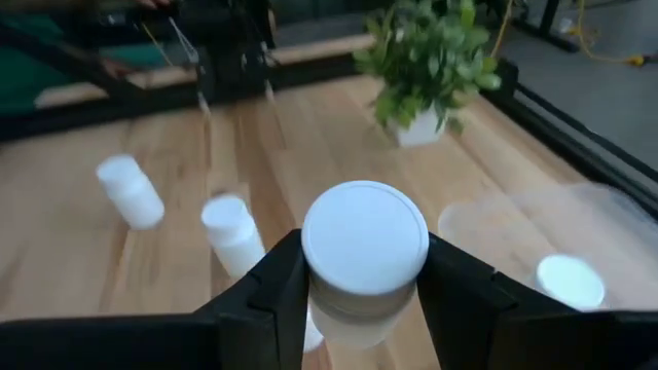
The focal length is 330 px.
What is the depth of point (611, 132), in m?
1.889
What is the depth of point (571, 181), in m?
0.363
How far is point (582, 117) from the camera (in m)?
2.013
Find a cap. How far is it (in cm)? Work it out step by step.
Pixel: (364, 230)
Edges: (302, 237), (428, 237)
Apparent span = 428 - 302 = 126 px
Physical span ~ 3.2 cm
Depth = focal length * physical span / apparent span = 330 * 3.2 / 126 = 8.4 cm
